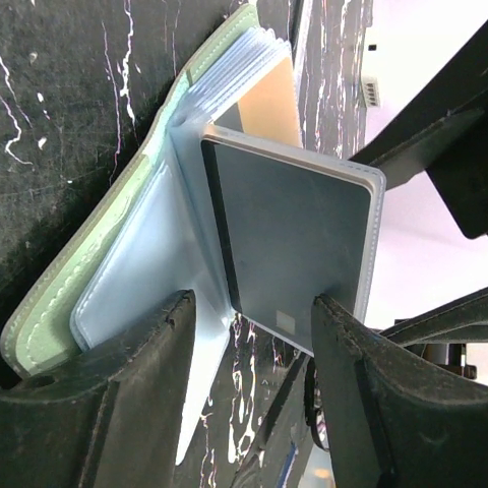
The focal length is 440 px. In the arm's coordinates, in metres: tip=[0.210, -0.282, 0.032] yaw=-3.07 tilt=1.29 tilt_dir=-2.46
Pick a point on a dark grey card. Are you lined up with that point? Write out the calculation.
Dark grey card: at (292, 234)
Going straight down, the gripper lands at: (180, 290)
Error right in the picture ≈ -0.005 m (measured parallel to the ground, though from here the point appears right of the landing spot)
Error up in the picture ≈ 0.026 m
Picture right, in the arm's axes = (cos(yaw), sin(yaw)) = (cos(-3.07), sin(-3.07)) = (-0.997, -0.072)
Picture up, in the arm's axes = (-sin(yaw), cos(yaw)) = (0.072, -0.997)
Move = error right × picture right + error up × picture up = -0.005 × (-0.997, -0.072) + 0.026 × (0.072, -0.997) = (0.007, -0.026) m
Goal = tip + move = (0.210, -0.282) + (0.007, -0.026) = (0.217, -0.308) m
Length of the move = √(0.007² + (-0.026)²) = 0.027 m
Lined up (within 0.02 m)? 0.027 ≥ 0.02, so no
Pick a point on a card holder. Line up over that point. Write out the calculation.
Card holder: at (88, 266)
Going straight down, the gripper lands at: (180, 290)
Error right in the picture ≈ -0.055 m
Error up in the picture ≈ 0.028 m
Picture right, in the arm's axes = (cos(yaw), sin(yaw)) = (cos(-3.07), sin(-3.07)) = (-0.997, -0.072)
Picture up, in the arm's axes = (-sin(yaw), cos(yaw)) = (0.072, -0.997)
Move = error right × picture right + error up × picture up = -0.055 × (-0.997, -0.072) + 0.028 × (0.072, -0.997) = (0.057, -0.024) m
Goal = tip + move = (0.210, -0.282) + (0.057, -0.024) = (0.267, -0.306) m
Length of the move = √(0.057² + (-0.024)²) = 0.062 m
Lined up before moving (within 0.02 m)? 0.062 ≥ 0.02, so no
